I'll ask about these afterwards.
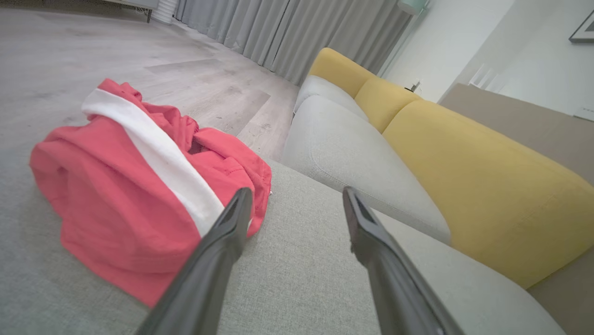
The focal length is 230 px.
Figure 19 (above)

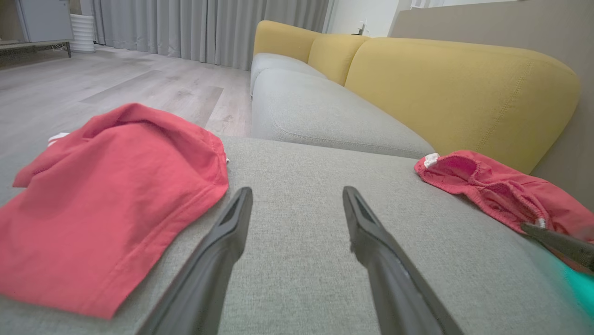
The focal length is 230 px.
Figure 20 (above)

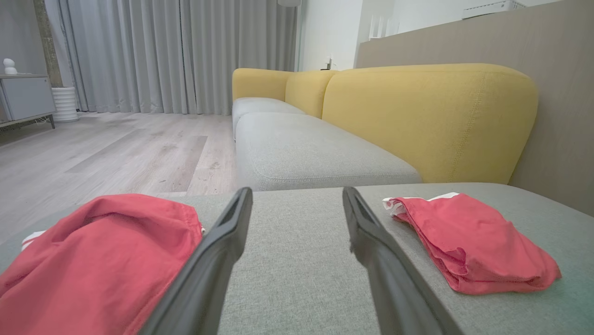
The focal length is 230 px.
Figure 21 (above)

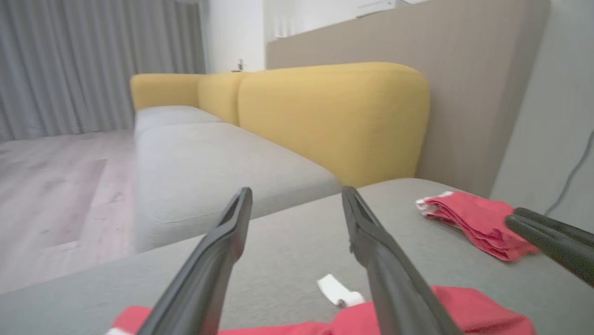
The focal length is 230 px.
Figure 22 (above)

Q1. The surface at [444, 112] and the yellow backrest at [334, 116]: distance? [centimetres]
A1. Approximately 38.3 cm

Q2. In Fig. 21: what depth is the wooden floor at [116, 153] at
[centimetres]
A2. Approximately 161.6 cm

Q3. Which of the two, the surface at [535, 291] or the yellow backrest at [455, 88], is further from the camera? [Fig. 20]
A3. The yellow backrest at [455, 88]

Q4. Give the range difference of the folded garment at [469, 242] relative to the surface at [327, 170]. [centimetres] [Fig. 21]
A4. Approximately -39.5 cm

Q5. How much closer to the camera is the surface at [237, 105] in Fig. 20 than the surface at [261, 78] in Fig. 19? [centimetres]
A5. 92.0 cm

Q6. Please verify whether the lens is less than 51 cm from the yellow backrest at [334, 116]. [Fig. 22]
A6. No

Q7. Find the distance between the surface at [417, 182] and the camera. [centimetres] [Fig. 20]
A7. Approximately 35.7 cm

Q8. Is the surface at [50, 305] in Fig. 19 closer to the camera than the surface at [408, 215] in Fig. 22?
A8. Yes

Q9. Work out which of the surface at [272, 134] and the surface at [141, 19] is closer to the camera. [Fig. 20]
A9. The surface at [272, 134]

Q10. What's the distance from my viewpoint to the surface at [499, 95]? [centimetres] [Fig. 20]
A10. Approximately 61.4 cm

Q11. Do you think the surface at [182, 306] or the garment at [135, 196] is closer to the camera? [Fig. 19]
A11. The surface at [182, 306]

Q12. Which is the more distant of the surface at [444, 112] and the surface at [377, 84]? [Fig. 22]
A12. The surface at [444, 112]

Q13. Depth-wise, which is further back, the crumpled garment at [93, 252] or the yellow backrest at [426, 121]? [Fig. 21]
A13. The yellow backrest

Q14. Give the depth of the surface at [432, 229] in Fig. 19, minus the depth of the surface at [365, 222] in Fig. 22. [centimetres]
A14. 61.3 cm

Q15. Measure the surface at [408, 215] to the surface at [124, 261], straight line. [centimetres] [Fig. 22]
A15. Approximately 47.2 cm

